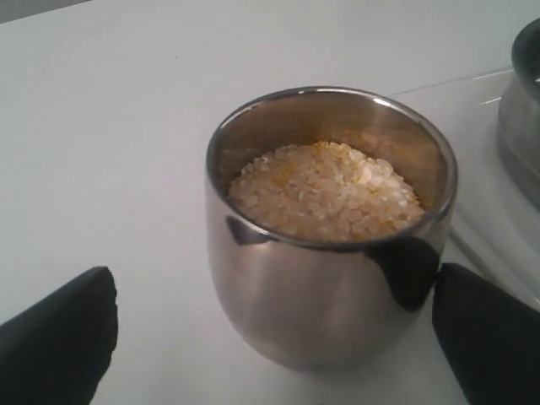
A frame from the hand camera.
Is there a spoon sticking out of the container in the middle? No, there is no spoon in it.
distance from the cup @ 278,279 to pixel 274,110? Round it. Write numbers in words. six centimetres
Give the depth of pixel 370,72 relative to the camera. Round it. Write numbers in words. thirty centimetres
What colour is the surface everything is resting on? White or pale grey
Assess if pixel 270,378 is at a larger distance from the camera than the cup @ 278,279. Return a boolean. true
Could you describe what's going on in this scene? A shiny metal cup holding pale, yellowish grains stands on a white surface, with dark gripper fingers on either side of it. Part of another metal container is visible at the right edge, by what looks like a clear or pale tray.
